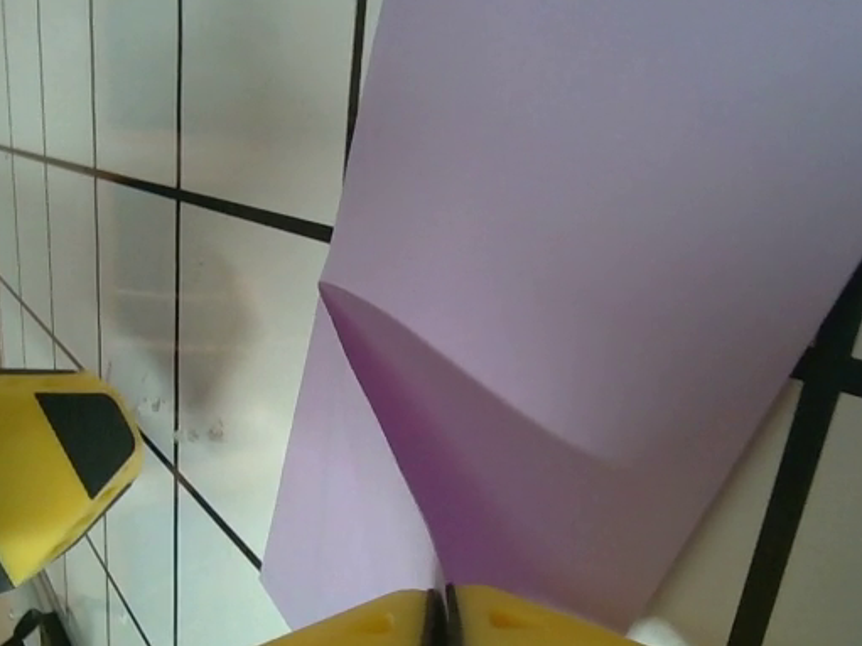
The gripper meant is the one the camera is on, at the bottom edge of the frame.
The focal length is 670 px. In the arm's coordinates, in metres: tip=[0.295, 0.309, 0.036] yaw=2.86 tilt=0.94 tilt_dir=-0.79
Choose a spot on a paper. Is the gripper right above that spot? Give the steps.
Paper: at (624, 176)
Going straight down, the gripper lands at: (550, 582)
Gap right in the image ≈ 0.015 m
Gap up in the image ≈ 0.062 m
Image right, in the arm's axes = (cos(yaw), sin(yaw)) = (cos(2.86), sin(2.86)) = (-0.961, 0.278)
Image up, in the arm's axes = (-sin(yaw), cos(yaw)) = (-0.278, -0.961)
Move = gap right × image right + gap up × image up = 0.015 × (-0.961, 0.278) + 0.062 × (-0.278, -0.961) = (-0.032, -0.055) m
Target = tip + move = (0.295, 0.309) + (-0.032, -0.055) = (0.263, 0.254) m
Distance to move = √((-0.032)² + (-0.055)²) = 0.064 m
Lined up (within 0.02 m)? 0.064 ≥ 0.02, so no
